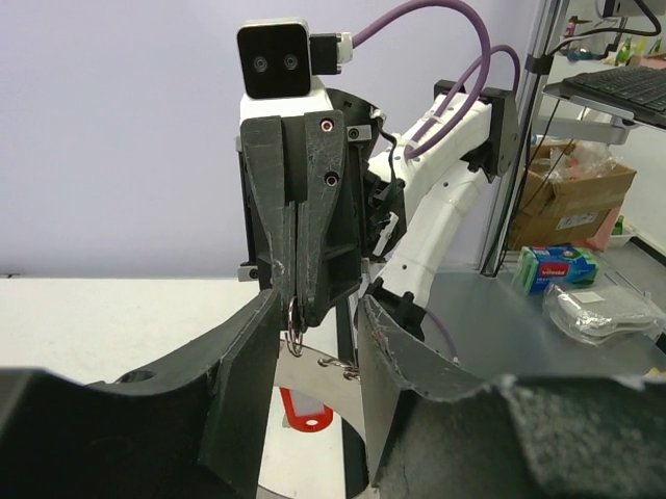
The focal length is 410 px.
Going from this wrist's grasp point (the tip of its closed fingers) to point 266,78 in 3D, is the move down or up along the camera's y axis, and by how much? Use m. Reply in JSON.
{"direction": "up", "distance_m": 0.125}

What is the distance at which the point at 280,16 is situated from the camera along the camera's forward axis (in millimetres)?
625

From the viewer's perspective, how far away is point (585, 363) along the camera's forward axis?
639 mm

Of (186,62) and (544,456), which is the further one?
(186,62)

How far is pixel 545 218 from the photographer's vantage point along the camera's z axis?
915 mm

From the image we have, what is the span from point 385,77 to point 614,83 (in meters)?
0.33

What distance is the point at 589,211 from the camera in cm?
95.3

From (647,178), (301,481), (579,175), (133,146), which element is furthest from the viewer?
(647,178)

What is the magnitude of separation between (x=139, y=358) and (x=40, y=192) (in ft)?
1.32

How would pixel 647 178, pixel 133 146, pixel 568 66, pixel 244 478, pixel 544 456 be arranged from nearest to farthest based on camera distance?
1. pixel 544 456
2. pixel 244 478
3. pixel 133 146
4. pixel 647 178
5. pixel 568 66

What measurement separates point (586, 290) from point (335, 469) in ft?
1.74

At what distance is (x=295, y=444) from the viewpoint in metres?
0.51

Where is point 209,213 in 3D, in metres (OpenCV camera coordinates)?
(-0.237, -0.079, 0.799)

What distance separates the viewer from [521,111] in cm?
67.8

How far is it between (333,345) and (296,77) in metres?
0.49

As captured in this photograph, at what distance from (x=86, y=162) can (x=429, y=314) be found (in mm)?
679

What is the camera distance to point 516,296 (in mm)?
784

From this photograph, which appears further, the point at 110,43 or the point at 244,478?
the point at 110,43

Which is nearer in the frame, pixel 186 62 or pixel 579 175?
pixel 186 62

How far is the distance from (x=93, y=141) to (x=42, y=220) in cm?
21.2

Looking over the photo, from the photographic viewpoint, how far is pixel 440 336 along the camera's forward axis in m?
0.69

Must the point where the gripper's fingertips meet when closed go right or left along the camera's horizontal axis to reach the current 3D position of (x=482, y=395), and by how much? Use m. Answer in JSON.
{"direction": "right", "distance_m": 0.017}

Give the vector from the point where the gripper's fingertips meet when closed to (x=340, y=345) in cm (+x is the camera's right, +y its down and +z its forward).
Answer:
(2.1, 13.3, 52.2)

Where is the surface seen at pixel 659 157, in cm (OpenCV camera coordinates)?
(200.6, -59.1, 247.1)

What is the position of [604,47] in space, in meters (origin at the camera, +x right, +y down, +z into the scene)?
(1.997, -1.514, 2.958)

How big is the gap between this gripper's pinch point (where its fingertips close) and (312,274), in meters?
0.05

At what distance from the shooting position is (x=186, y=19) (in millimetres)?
625
